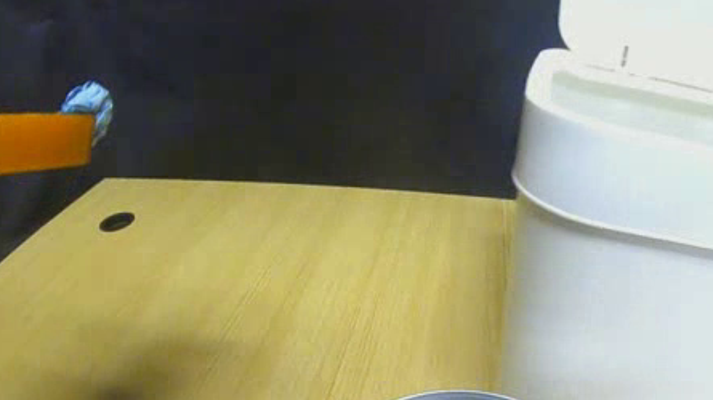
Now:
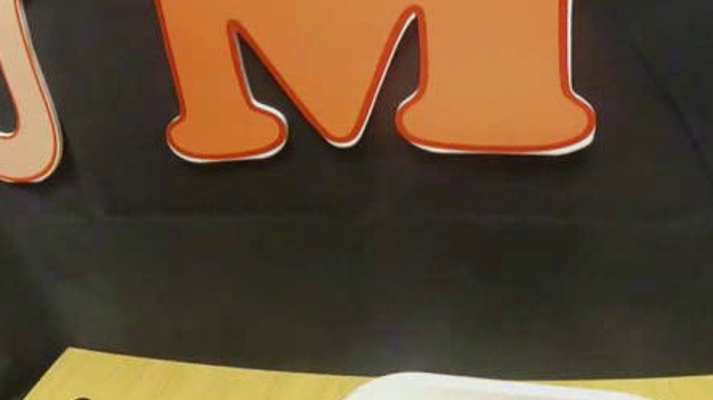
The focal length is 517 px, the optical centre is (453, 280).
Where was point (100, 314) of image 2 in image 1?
[169, 121]
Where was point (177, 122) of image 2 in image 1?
out of view
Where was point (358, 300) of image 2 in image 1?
[471, 92]
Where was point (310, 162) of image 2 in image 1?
out of view
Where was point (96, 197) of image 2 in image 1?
out of view
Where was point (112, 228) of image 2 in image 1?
[233, 10]
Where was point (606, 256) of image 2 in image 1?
hidden
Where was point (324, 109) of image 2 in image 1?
out of view
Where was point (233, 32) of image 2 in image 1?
out of view
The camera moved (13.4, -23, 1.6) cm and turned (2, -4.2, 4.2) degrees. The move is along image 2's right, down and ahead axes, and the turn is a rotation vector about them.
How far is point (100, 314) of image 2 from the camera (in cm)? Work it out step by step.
In image 1: (169, 121)
Lens distortion: too large to triangulate
Depth by eye ≈ 57.4 cm
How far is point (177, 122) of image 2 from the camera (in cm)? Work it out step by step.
In image 1: out of view, so can't triangulate
Depth by eye ≈ 35.7 cm
